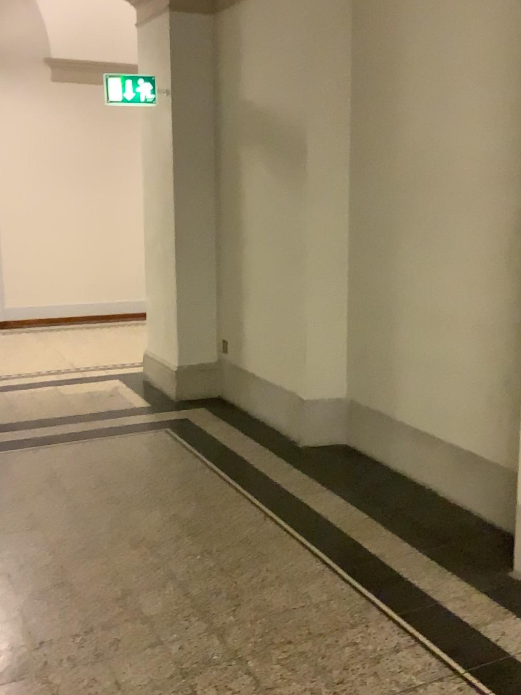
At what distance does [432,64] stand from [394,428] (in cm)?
196

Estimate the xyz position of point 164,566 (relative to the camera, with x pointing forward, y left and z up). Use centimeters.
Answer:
(345, 40, -92)

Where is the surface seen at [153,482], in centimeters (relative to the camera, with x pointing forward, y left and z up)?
(443, 58, -72)

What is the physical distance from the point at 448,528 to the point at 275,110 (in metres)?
2.57

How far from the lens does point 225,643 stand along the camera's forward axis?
9.40 ft

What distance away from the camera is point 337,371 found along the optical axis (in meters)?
4.96

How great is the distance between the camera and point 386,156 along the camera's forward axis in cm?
441

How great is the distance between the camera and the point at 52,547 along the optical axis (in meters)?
3.62

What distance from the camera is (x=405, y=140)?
4229mm

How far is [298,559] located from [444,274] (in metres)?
1.57

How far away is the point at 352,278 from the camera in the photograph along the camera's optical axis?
4837mm

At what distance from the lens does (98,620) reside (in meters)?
3.02

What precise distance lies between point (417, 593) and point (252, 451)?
6.14 ft

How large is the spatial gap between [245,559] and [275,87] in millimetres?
2734

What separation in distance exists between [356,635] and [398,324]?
6.47ft

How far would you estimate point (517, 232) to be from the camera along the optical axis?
3571 millimetres

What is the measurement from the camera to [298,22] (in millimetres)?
4585

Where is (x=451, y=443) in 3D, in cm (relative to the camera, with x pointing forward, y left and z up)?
(410, -97, -49)
